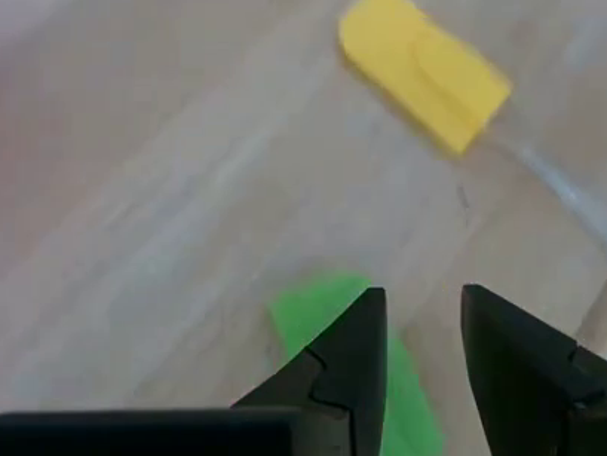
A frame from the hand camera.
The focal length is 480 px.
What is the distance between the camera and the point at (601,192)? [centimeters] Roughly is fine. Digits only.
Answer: 16
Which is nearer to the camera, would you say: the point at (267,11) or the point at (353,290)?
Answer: point at (353,290)
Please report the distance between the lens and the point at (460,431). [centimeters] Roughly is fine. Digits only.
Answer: 14
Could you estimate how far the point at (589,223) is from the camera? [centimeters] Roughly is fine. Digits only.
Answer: 16
